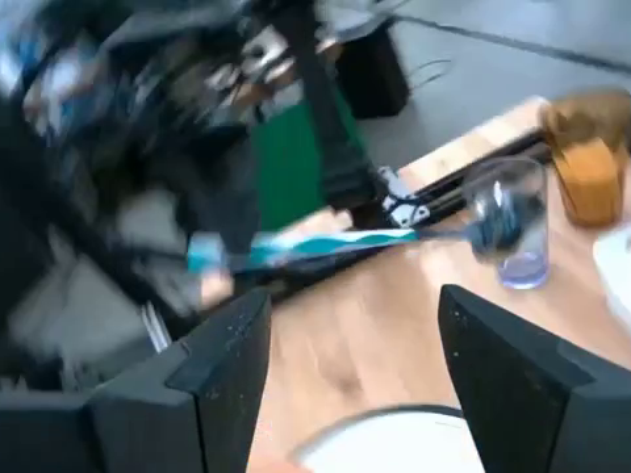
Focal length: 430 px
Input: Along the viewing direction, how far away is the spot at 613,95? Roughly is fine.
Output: about 0.48 meters
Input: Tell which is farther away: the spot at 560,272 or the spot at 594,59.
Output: the spot at 594,59
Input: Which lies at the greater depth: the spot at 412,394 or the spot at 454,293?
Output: the spot at 412,394
